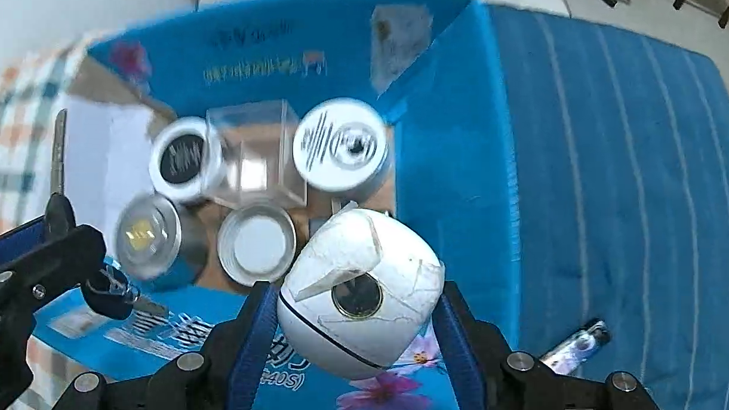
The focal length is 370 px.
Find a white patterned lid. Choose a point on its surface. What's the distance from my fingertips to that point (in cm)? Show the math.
Where the fingertips would meet: pixel (356, 296), depth ≈ 12.9 cm
White patterned lid: pixel (341, 147), depth ≈ 25.3 cm
Ahead = object depth − fingertip depth = 25.3 − 12.9 = 12.4 cm
Right of the fingertips ≈ -0.9 cm
Down from the fingertips ≈ -6.9 cm
Straight-line distance = √(ahead² + right² + down²) = √(12.4² + (-0.9)² + (-6.9)²) = 14.2 cm
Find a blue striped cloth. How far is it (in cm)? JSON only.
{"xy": [624, 178], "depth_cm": 25.6}
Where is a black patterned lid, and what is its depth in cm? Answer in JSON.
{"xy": [183, 157], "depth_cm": 28.8}
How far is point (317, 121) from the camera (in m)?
0.26
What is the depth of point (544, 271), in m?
0.25
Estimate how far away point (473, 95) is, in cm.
19.5
